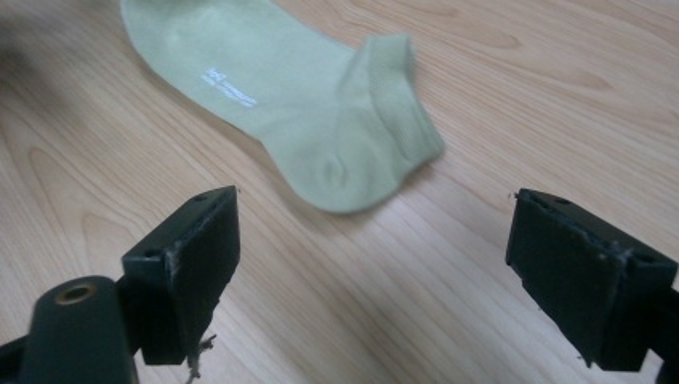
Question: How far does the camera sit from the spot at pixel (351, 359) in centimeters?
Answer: 13.0 cm or so.

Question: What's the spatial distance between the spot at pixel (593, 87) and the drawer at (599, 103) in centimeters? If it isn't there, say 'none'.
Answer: none

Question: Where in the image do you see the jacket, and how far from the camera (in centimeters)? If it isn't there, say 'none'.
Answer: none

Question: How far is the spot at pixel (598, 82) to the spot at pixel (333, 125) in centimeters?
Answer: My estimate is 14.1 cm.

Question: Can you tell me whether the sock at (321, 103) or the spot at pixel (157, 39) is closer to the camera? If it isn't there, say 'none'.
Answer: The nearer one is the sock at (321, 103).

